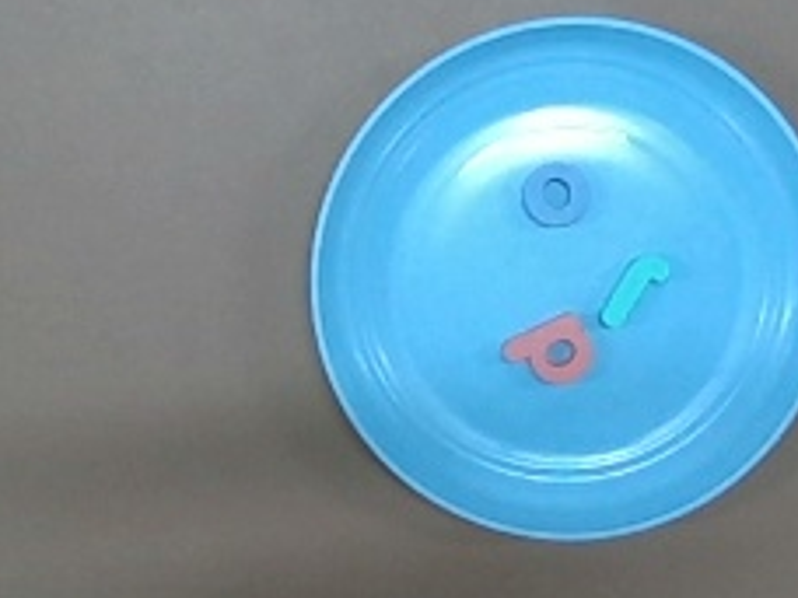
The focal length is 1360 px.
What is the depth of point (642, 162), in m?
0.522
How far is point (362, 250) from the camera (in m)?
0.515
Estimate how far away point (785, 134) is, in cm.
50.1
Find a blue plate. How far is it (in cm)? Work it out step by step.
Position in the image: (572, 257)
Edge pixels: (574, 19), (574, 540)
Span in the image = 540 − 19 = 521 px
True span ≈ 19.8 cm
Depth = focal length × true span / span in the image = 1360 × 19.8 / 521 = 51.7 cm
